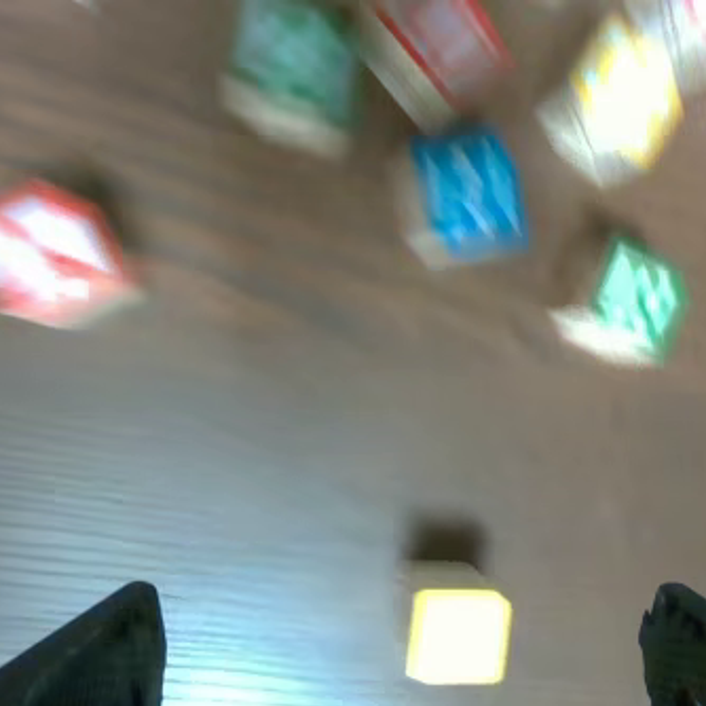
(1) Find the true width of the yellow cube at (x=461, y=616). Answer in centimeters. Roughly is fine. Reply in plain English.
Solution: The true width of the yellow cube at (x=461, y=616) is 3 cm.
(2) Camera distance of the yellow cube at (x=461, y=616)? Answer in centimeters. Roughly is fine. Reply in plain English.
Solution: The yellow cube at (x=461, y=616) is at a depth of 22 cm.
